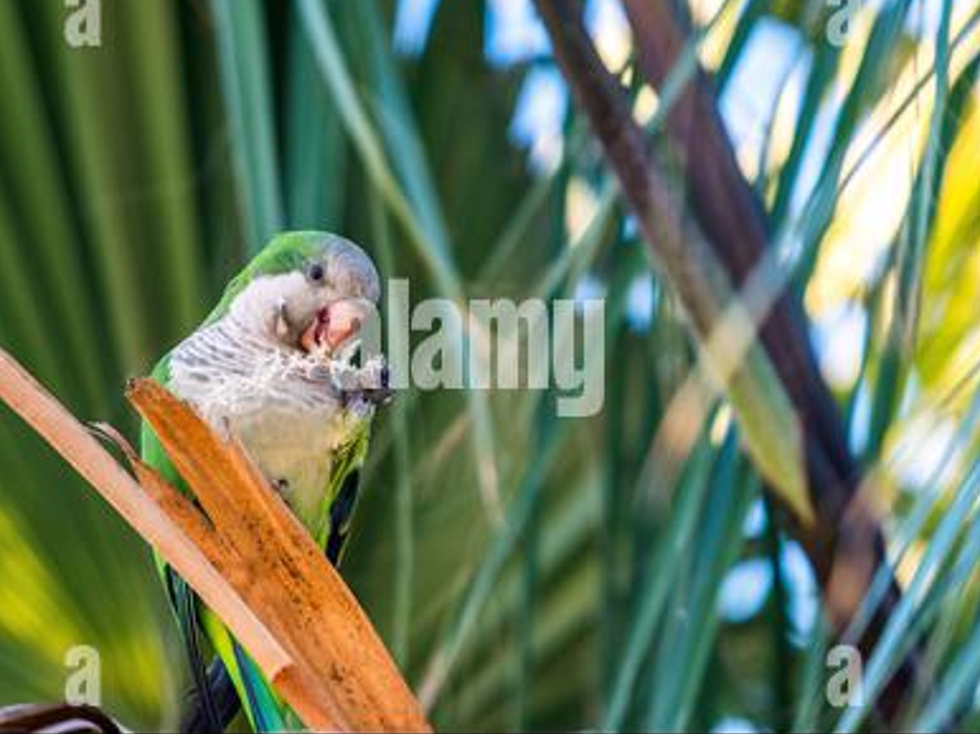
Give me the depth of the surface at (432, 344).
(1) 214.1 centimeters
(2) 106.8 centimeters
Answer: 2
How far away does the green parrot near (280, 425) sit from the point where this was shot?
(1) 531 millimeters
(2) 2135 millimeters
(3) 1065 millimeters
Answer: 3
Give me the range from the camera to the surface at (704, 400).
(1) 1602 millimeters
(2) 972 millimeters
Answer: 2
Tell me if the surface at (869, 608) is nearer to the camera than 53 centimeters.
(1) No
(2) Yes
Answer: 1
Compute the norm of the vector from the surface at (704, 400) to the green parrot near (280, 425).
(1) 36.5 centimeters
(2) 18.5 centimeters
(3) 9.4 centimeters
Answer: 2
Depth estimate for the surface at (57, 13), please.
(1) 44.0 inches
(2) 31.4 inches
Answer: 1
